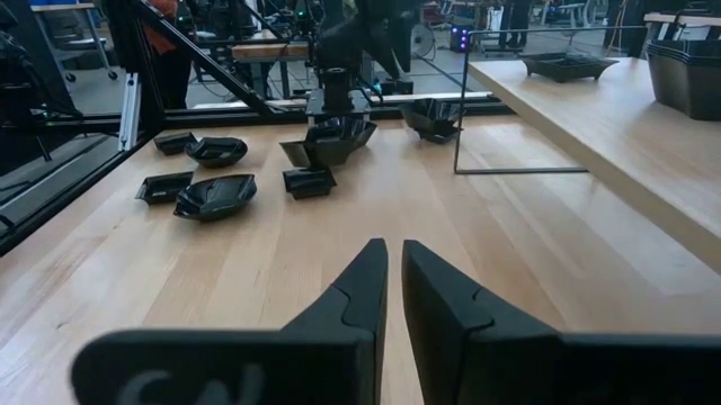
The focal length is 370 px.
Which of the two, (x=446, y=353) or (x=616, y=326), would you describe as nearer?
(x=446, y=353)

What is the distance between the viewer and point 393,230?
396 mm

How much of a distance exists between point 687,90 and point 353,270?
26.9 centimetres

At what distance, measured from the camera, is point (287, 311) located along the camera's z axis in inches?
11.71

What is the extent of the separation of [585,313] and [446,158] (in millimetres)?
315

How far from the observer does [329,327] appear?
0.197 feet

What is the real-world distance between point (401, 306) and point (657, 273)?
0.238m

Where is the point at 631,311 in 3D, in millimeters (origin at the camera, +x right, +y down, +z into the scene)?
(219, 86, 293)

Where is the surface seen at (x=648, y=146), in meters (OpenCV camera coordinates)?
(0.163, -0.033, 0.205)

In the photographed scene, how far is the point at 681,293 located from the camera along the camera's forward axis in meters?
0.308

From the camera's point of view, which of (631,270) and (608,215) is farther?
(608,215)

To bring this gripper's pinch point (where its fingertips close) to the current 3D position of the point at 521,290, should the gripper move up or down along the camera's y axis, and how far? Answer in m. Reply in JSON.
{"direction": "down", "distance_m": 0.056}

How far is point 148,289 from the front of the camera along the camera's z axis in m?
0.323

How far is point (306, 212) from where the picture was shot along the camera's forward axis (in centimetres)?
43.3

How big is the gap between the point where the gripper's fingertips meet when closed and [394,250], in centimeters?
25.8

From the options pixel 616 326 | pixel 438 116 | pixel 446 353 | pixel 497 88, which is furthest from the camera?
pixel 438 116

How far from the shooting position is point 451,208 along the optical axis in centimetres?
43.1

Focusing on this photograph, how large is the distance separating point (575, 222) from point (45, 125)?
888 mm

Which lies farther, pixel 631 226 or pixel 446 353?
pixel 631 226

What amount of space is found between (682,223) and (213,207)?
1.301 feet

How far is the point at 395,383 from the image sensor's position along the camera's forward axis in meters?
0.244

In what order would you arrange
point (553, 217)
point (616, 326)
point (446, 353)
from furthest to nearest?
point (553, 217), point (616, 326), point (446, 353)

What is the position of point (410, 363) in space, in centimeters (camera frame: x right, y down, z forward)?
(3.6, 11.2, 25.6)

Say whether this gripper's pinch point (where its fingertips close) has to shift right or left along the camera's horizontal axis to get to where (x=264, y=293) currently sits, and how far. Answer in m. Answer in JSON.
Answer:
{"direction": "left", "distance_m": 0.092}

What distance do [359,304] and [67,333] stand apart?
1.066 feet

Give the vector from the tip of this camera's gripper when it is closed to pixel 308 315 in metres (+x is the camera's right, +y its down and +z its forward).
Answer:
(-0.020, 0.001, -0.045)

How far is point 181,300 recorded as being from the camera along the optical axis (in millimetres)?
308
